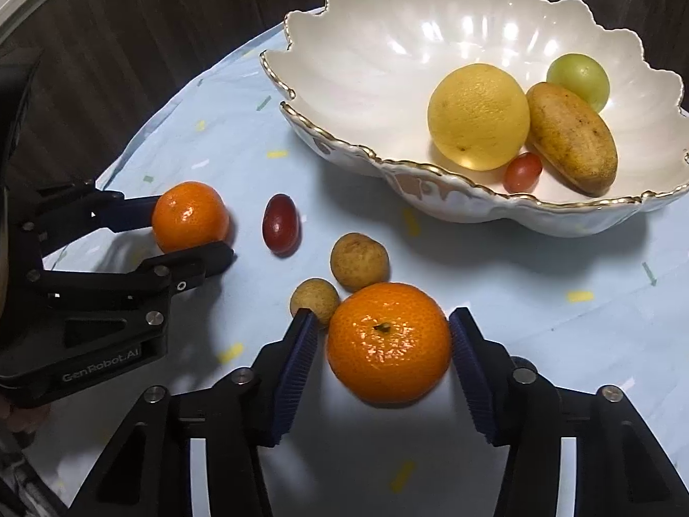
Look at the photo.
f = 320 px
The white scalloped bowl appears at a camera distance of 21.7 centimetres.
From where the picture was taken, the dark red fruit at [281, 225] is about 15.1 centimetres away.
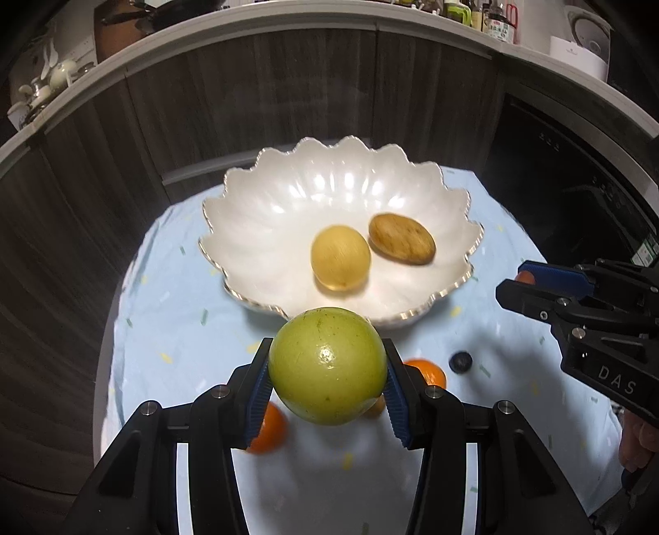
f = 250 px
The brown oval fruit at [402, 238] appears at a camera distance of 24.1 centimetres.
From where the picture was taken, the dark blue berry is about 19.1 centimetres away.
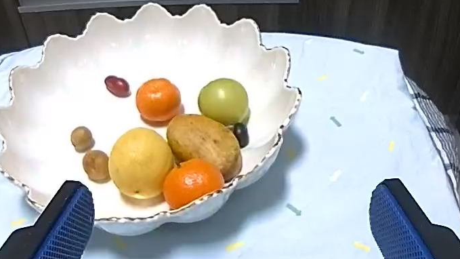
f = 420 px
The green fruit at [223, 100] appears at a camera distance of 37.9 centimetres.
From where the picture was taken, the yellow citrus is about 31.6 centimetres away.
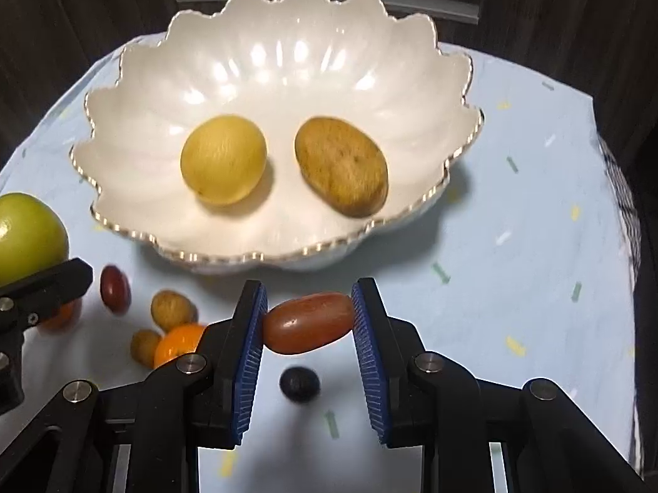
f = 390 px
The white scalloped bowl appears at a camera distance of 29.8 centimetres.
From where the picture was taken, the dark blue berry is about 18.3 centimetres away.
